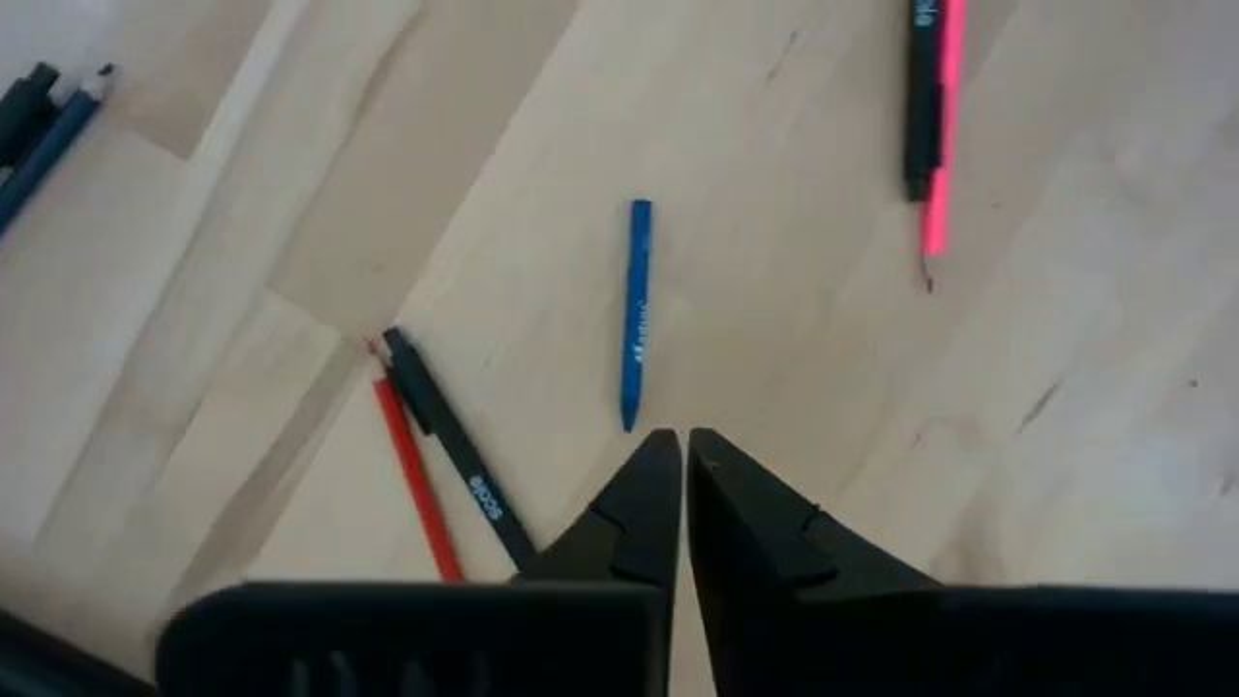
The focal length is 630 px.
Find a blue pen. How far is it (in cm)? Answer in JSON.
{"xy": [635, 308], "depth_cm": 24.0}
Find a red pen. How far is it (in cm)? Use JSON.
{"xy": [413, 483], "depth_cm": 24.2}
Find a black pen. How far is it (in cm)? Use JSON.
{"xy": [457, 442], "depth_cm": 24.0}
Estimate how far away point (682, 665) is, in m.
0.256
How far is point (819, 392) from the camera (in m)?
0.248
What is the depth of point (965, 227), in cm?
24.4
